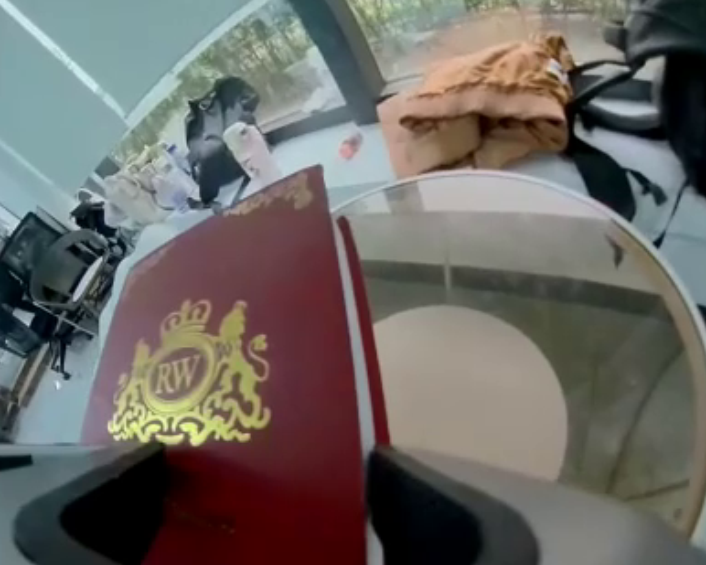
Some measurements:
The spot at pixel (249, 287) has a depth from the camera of 4.5 inches.
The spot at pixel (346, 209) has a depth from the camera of 17.8 inches.
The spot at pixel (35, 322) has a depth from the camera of 43.3 inches.
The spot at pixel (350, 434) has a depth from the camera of 3.3 inches.
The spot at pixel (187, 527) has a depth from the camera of 2.8 inches.
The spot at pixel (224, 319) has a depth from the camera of 4.3 inches.
